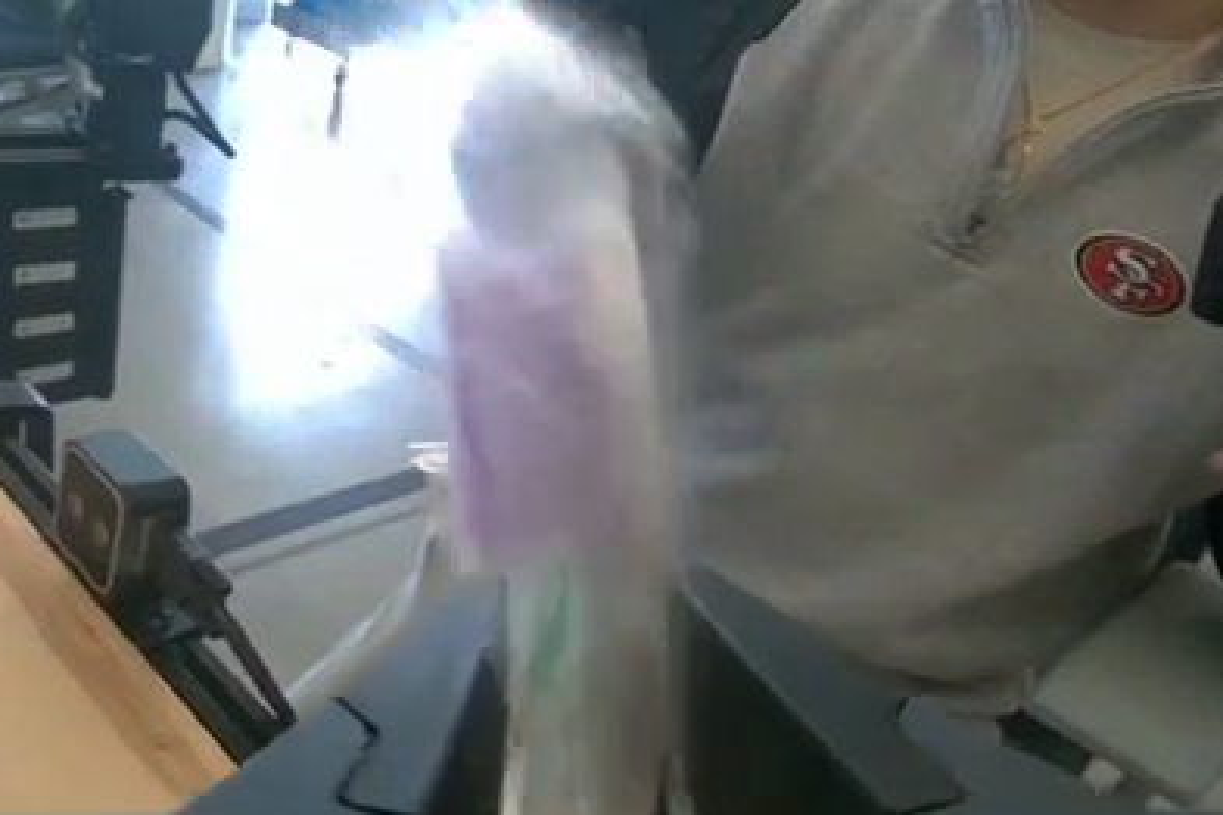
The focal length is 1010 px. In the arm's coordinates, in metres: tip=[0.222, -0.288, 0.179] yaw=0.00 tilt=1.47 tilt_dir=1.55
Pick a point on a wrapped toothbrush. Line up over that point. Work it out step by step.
Wrapped toothbrush: pixel (546, 384)
Going straight down, the gripper lands at: (597, 595)
Gap right in the image: about -0.011 m
Gap up in the image: about -0.003 m
Image right, in the arm's axes = (cos(yaw), sin(yaw)) = (cos(0.00), sin(0.00)) = (1.000, 0.000)
Image up, in the arm's axes = (-sin(yaw), cos(yaw)) = (0.000, 1.000)
Move = gap right * image right + gap up * image up = -0.011 * (1.000, 0.000) + (-0.003) * (0.000, 1.000) = (-0.011, -0.003) m
New position = tip + move = (0.222, -0.288) + (-0.011, -0.003) = (0.211, -0.291) m
Length of the move = sqrt((-0.011)^2 + (-0.003)^2) = 0.011 m
Lined up already (within 0.02 m)? 0.011 < 0.02, so yes
